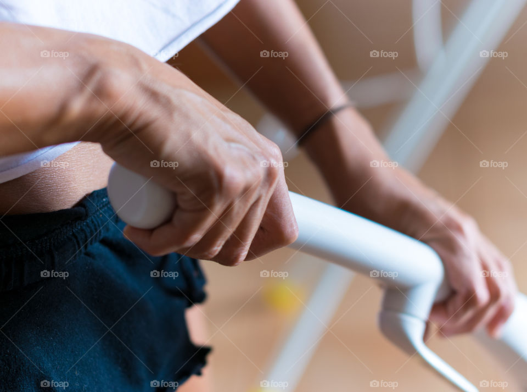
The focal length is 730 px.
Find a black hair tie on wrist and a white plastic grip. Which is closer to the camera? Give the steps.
Black hair tie on wrist: pixel (321, 121), depth ≈ 58.1 cm
White plastic grip: pixel (139, 198), depth ≈ 34.2 cm
Comparison: 34.2 < 58.1
Closer to the camera: white plastic grip
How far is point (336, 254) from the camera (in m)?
0.429
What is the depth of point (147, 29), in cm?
42.3
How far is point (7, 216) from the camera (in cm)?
40.7
